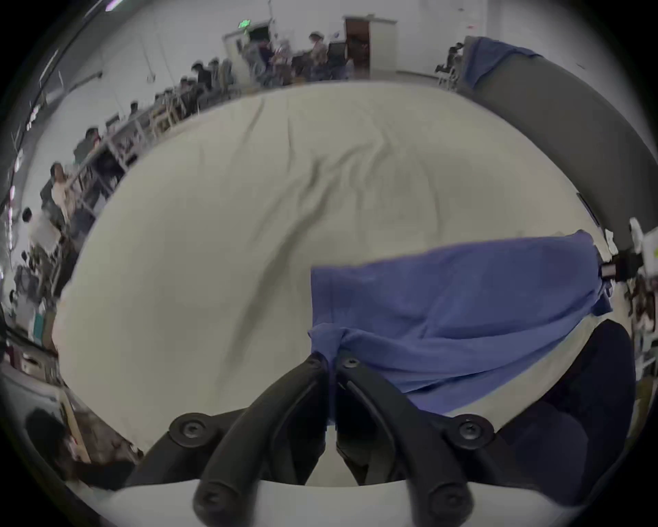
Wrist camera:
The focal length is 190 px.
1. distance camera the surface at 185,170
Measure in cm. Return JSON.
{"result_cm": 38.1}
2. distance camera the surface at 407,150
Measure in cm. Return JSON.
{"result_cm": 33.5}
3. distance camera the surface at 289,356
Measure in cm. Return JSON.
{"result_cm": 17.5}
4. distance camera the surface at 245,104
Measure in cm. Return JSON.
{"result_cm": 66.2}
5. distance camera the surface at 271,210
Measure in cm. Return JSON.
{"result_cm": 27.0}
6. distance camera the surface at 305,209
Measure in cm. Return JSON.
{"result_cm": 26.5}
